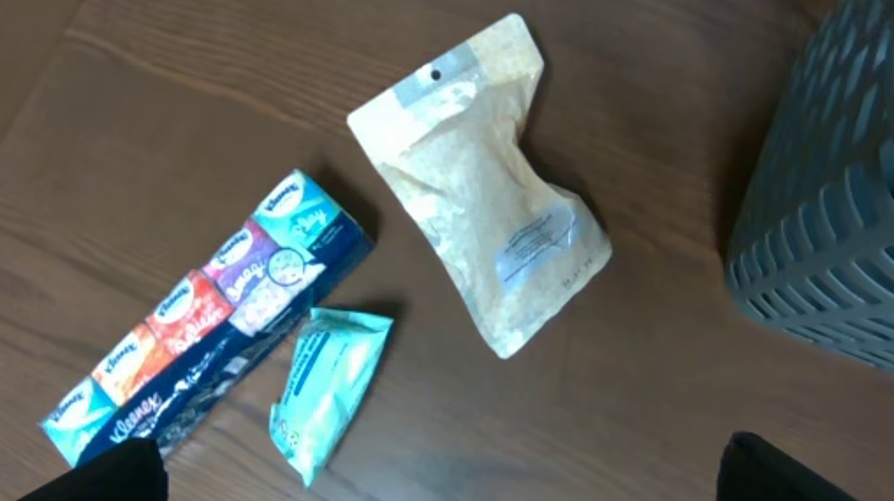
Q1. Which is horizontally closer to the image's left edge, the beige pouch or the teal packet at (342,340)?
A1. The teal packet.

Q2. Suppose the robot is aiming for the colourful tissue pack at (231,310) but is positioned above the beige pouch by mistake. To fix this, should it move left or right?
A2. Left.

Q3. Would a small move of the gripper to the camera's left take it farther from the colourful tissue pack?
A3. No.

